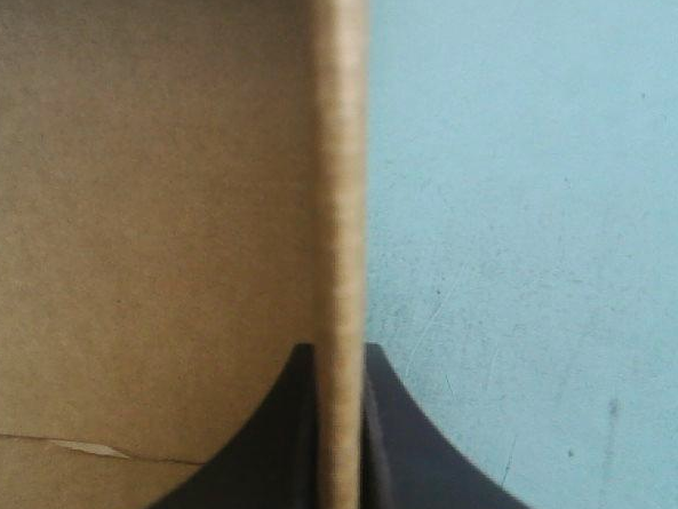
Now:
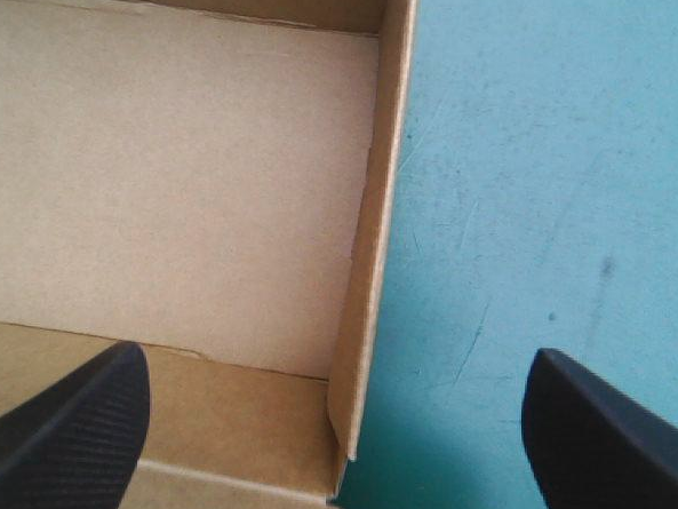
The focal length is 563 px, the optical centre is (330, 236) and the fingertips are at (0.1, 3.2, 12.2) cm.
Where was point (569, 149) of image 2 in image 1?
[571, 305]
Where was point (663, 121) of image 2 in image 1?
[645, 284]
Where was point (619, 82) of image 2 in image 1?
[606, 252]
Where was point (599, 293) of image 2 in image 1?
[609, 431]
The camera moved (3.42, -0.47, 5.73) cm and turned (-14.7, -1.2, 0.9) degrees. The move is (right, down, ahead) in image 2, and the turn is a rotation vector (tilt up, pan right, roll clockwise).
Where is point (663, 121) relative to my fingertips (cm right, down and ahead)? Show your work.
Same point in image 1: (645, 284)
Lens distortion: small, but the point shifts too little to triangulate reliably
Depth ≈ 28.9 cm
Right of the camera ≈ 16.9 cm
Down from the camera ≈ -5.8 cm
Offset = (right, down, depth) - fingertips = (16.9, -5.8, 28.9) - (0.1, 3.2, 12.2) = (16.8, -9.0, 16.7) cm
Between the fingers? no
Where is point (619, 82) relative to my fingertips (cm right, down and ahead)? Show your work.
Same point in image 1: (606, 252)
Lens distortion: small, but the point shifts too little to triangulate reliably
Depth ≈ 29.2 cm
Right of the camera ≈ 14.8 cm
Down from the camera ≈ -7.9 cm
Offset = (right, down, depth) - fingertips = (14.8, -7.9, 29.2) - (0.1, 3.2, 12.2) = (14.7, -11.1, 17.0) cm
Between the fingers? no
